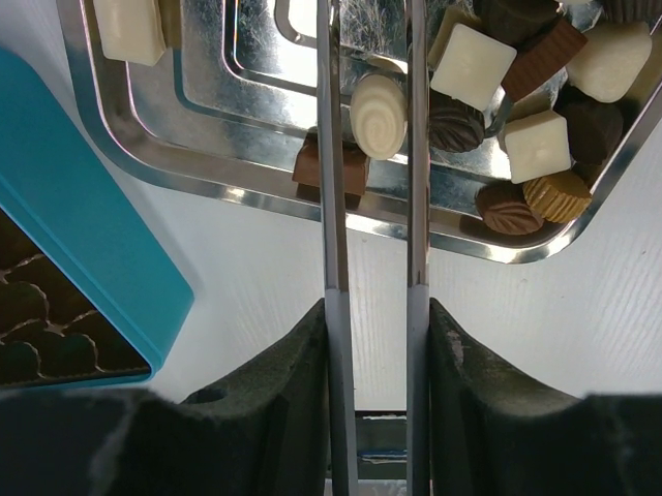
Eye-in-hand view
Would the centre of the photo get closer to the tray seen at (202, 119) if the tray seen at (202, 119) were nudged slightly leftward?
[a] yes
[b] no
b
After exchanging the two side halves of this picture, would the right half contain the part of the tray seen at (202, 119)?
[a] yes
[b] no
a
